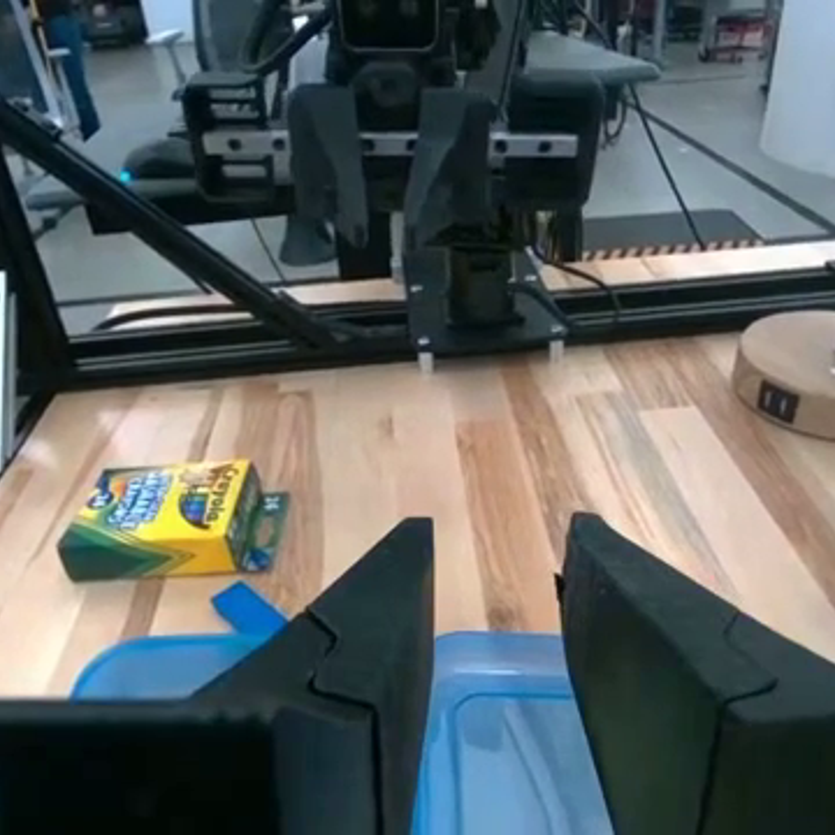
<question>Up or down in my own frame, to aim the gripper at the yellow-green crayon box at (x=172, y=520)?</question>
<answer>down</answer>
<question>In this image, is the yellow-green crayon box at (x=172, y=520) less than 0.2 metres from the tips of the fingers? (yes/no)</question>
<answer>no</answer>
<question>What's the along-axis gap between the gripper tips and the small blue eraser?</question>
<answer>0.249 metres</answer>
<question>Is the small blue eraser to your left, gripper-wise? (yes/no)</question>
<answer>yes</answer>
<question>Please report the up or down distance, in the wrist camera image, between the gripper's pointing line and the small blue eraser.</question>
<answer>down by 0.180 metres</answer>
